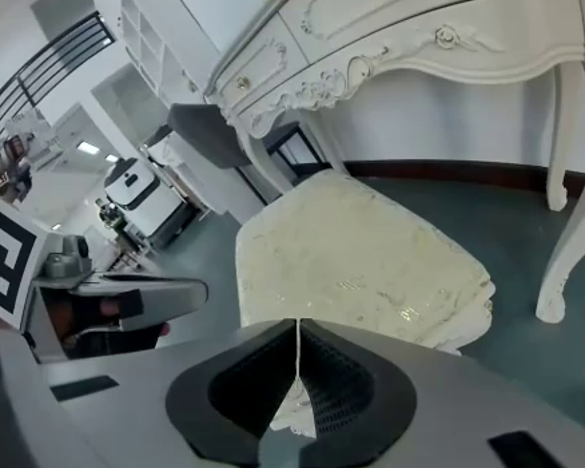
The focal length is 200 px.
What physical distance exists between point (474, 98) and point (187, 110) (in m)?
1.03

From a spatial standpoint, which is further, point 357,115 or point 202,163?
point 202,163

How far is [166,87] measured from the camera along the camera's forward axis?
4.515ft

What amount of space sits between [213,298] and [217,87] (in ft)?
3.33

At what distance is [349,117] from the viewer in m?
0.80

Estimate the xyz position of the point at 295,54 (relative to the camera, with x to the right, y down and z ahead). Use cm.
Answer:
(0.2, -33.6, 29.8)

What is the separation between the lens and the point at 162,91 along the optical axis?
4.658ft

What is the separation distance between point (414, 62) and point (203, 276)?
1.46 m

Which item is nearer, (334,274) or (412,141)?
(334,274)

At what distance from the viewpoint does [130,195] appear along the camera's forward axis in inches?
77.29

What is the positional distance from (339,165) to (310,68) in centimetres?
73.0

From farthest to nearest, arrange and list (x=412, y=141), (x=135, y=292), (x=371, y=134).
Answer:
1. (x=371, y=134)
2. (x=412, y=141)
3. (x=135, y=292)

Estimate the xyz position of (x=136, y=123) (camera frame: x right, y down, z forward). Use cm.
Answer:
(-311.7, -210.5, 313.9)

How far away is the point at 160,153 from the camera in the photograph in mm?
2092

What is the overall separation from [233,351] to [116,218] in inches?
155.79

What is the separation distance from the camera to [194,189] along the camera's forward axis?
5.765ft

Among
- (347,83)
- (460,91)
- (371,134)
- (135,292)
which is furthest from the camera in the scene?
(371,134)

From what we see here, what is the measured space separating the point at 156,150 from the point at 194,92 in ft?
3.08

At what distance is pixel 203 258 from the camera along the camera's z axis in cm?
149.0

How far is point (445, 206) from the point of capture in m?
0.63

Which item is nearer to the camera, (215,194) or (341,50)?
(341,50)

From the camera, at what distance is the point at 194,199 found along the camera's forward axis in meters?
2.24

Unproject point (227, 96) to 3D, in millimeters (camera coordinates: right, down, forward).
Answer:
(-199, -404, 516)
